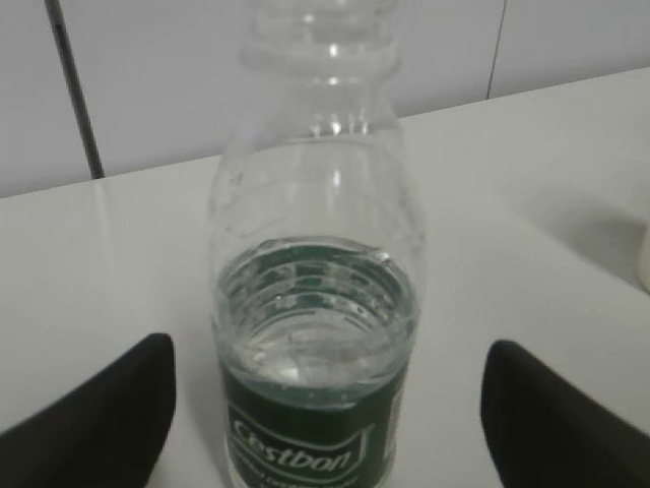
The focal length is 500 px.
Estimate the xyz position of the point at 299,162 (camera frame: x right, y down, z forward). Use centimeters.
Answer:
(-2.1, -5.3, 40.5)

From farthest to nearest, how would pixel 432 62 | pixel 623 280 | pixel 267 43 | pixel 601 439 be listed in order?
pixel 432 62 > pixel 267 43 > pixel 623 280 > pixel 601 439

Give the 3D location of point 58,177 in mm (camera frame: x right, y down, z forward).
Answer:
(-194, -36, 367)

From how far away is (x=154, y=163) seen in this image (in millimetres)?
399

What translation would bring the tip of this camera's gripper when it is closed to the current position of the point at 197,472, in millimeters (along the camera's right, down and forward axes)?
(-49, 58, 65)

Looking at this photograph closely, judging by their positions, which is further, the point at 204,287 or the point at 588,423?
the point at 204,287

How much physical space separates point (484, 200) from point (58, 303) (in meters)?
0.276

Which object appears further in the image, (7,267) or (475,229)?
(475,229)

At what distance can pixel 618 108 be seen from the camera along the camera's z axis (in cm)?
51.6

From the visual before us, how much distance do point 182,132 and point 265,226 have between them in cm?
12.8

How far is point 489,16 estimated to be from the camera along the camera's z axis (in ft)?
1.644

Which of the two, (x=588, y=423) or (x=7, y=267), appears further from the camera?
(x=7, y=267)

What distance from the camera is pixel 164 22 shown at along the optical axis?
35.0cm

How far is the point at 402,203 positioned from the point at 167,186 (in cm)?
17.2

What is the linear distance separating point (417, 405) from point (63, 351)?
0.163 meters

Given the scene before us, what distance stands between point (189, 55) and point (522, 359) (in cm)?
33.7

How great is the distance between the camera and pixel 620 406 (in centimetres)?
21.4

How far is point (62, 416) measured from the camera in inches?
3.21

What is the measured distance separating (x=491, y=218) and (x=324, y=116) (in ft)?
0.638

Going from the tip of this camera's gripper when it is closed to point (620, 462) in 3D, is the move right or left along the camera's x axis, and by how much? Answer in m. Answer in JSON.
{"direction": "right", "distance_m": 0.041}

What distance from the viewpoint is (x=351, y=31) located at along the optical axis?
0.431 meters

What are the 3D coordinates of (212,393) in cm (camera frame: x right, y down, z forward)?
(-4.8, 7.1, 21.5)

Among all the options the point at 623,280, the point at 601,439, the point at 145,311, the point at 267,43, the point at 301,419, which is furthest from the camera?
the point at 267,43

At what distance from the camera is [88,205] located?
343 mm

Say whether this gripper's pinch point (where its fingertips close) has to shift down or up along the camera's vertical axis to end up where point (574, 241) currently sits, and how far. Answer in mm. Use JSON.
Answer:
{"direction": "up", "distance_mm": 23}

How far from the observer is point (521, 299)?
0.269 meters

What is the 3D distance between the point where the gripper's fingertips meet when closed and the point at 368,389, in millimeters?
12
